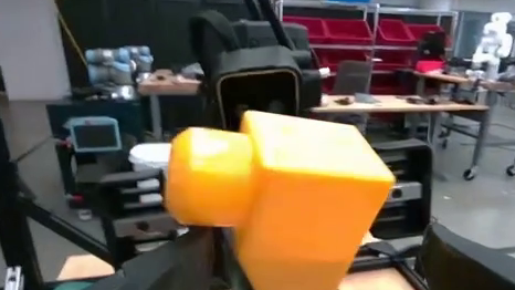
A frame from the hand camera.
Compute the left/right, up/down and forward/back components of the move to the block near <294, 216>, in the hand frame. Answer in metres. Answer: Should be 0.007 m left, 0.008 m up and 0.001 m back.
